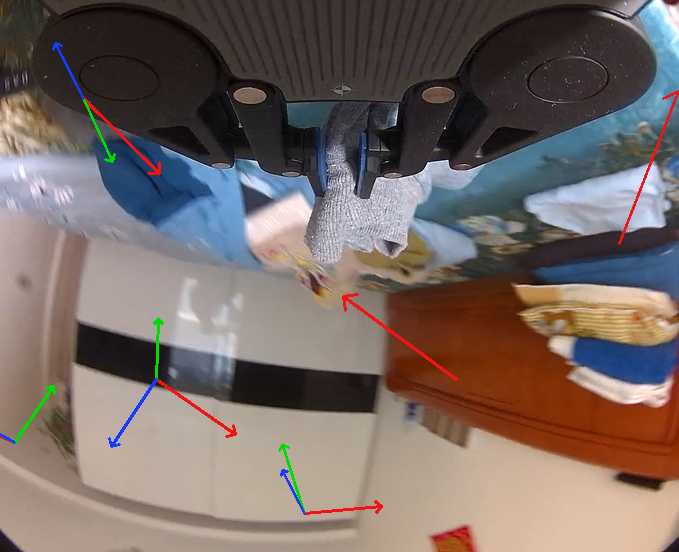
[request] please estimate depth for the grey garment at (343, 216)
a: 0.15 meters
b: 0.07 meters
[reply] a
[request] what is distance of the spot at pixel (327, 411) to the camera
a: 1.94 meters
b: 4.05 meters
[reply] a
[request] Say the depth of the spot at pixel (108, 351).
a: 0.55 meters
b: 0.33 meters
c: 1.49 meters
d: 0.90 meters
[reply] c
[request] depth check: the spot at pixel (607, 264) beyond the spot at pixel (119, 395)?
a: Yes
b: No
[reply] b
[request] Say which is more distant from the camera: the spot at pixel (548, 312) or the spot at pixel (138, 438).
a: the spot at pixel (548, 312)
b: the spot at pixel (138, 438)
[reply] b
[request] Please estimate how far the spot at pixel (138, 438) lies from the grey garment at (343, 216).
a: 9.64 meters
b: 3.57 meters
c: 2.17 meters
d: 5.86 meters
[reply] c
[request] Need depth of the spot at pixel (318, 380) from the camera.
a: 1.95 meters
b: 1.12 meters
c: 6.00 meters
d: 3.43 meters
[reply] a
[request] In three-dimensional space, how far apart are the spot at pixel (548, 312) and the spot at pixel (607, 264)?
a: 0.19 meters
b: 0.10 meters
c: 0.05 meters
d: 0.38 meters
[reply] a
